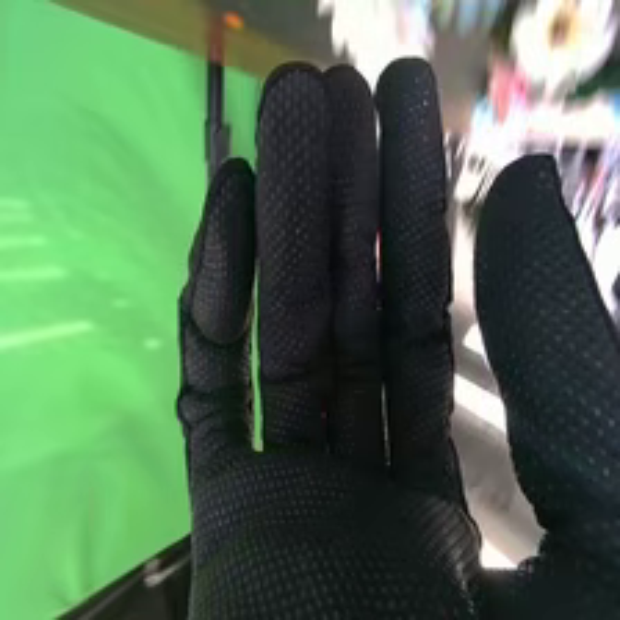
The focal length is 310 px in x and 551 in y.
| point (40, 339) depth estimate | 89 centimeters |
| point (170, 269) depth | 111 centimeters |
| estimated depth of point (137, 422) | 108 centimeters |
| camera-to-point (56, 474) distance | 96 centimeters |
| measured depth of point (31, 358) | 89 centimeters |
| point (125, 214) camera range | 100 centimeters |
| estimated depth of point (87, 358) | 98 centimeters |
